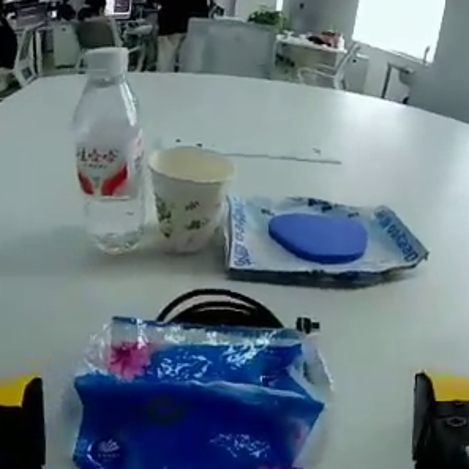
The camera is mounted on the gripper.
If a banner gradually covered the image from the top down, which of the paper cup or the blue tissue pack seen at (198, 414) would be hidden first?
The paper cup
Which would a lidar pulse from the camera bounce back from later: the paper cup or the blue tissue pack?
The paper cup
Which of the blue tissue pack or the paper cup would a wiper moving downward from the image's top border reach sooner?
The paper cup
